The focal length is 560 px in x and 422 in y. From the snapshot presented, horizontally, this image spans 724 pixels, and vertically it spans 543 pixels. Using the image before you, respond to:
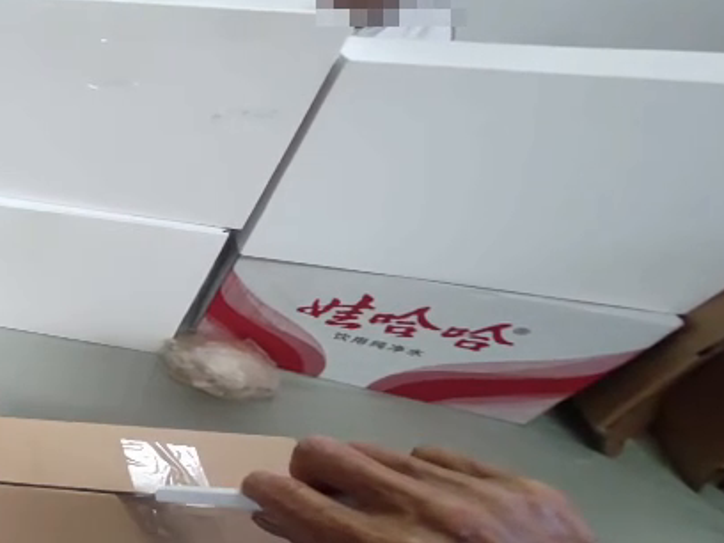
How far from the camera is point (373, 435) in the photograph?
696 mm

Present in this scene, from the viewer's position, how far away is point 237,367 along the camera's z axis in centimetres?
61.2

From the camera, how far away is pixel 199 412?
0.612 metres

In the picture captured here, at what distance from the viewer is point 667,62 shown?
627mm

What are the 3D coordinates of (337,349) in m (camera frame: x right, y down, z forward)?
(-0.013, 0.108, 0.710)

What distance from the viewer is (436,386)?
767 millimetres

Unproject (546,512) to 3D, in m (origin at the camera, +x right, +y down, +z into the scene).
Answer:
(0.056, 0.110, 0.269)

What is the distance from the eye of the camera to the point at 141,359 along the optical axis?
64.3 centimetres

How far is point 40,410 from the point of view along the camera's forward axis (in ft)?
1.651

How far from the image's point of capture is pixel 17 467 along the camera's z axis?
27.1 centimetres

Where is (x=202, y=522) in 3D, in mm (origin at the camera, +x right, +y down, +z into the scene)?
(-63, 173, 308)

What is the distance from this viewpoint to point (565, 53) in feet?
1.959
